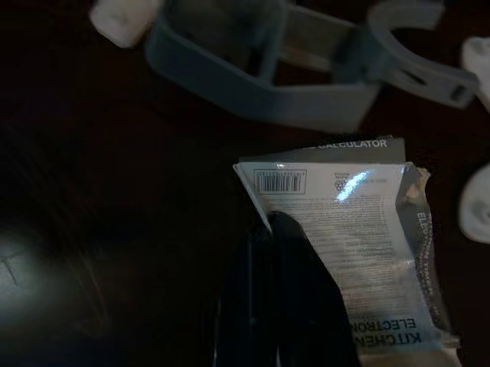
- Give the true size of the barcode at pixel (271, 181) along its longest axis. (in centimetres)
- 1.9 cm
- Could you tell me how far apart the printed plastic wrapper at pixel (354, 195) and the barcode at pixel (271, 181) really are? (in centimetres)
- 3.3 cm
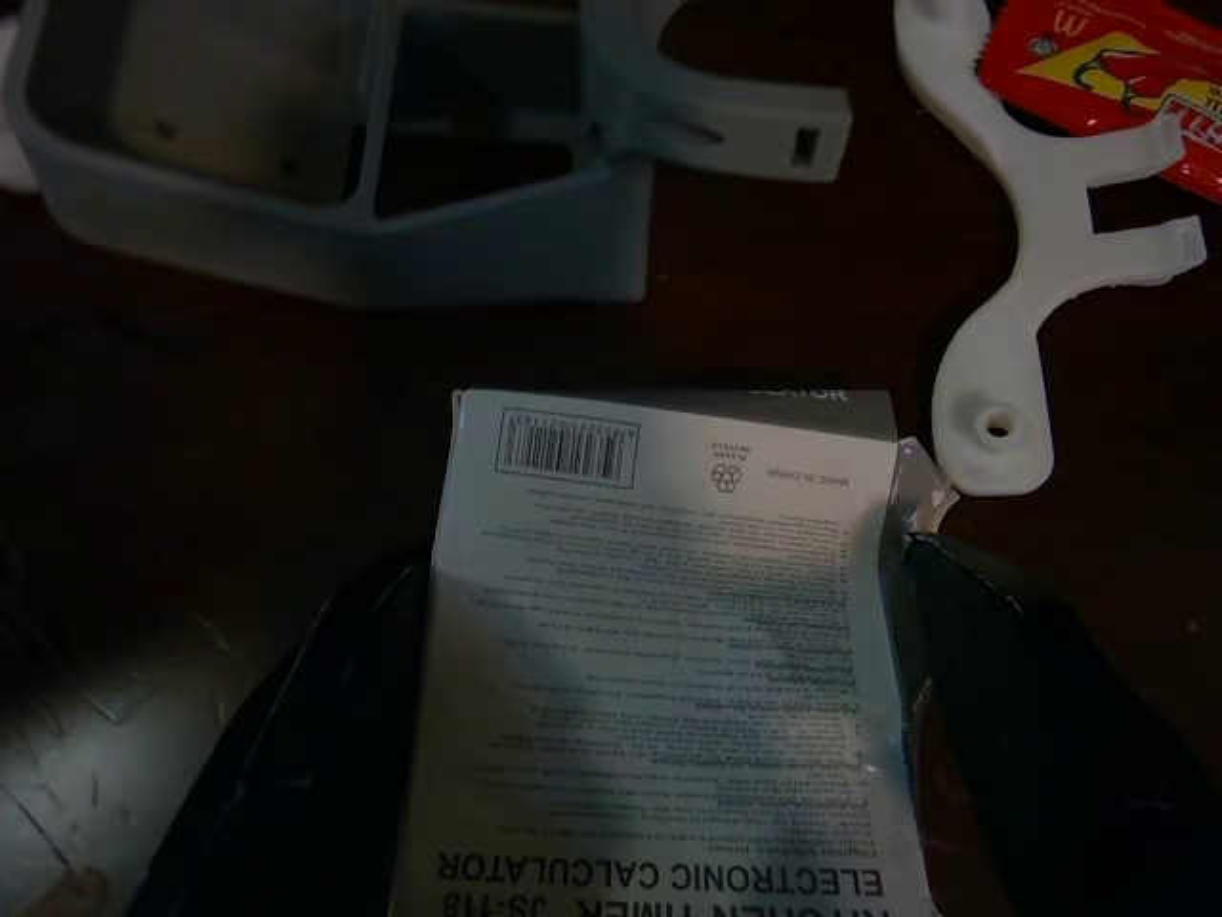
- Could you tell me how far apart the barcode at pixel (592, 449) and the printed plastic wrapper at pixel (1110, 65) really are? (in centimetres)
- 15.5 cm
